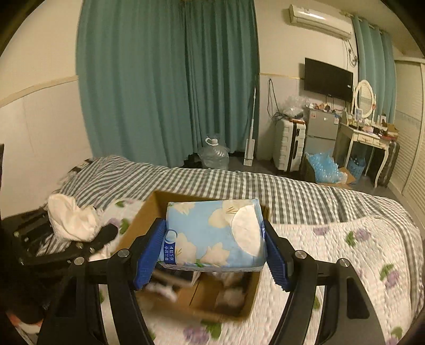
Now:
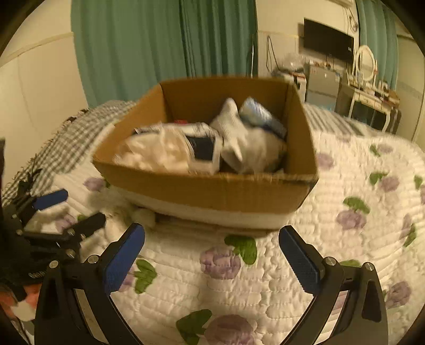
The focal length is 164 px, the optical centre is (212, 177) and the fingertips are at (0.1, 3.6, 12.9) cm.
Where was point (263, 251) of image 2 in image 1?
[225, 332]
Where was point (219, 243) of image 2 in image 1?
[196, 323]
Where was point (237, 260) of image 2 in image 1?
[207, 335]
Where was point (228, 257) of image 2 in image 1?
[201, 332]
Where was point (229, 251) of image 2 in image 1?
[203, 328]
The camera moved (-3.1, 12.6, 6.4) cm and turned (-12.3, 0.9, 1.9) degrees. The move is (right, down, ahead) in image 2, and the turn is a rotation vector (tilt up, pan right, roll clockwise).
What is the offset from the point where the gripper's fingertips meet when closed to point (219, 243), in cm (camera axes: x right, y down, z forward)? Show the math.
Same point in image 1: (196, 323)
Lens distortion: too large to triangulate
Depth by eye: about 17.9 cm
Right of the camera: about 0.8 cm
Down from the camera: about 7.7 cm
From the fingertips = (right, down, depth) - fingertips = (0.8, 7.7, 17.9) - (0.1, 3.6, 12.9) = (0.7, 4.1, 5.0) cm
Would closing now pinch that exact spot? no
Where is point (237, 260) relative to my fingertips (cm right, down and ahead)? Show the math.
Same point in image 1: (207, 335)
Lens distortion: too large to triangulate
Depth by eye: about 15.8 cm
Right of the camera: about 2.7 cm
Down from the camera: about 8.9 cm
From the fingertips = (right, down, depth) - fingertips = (2.7, 8.9, 15.8) - (0.1, 3.6, 12.9) = (2.6, 5.3, 2.9) cm
Would closing now pinch that exact spot? no
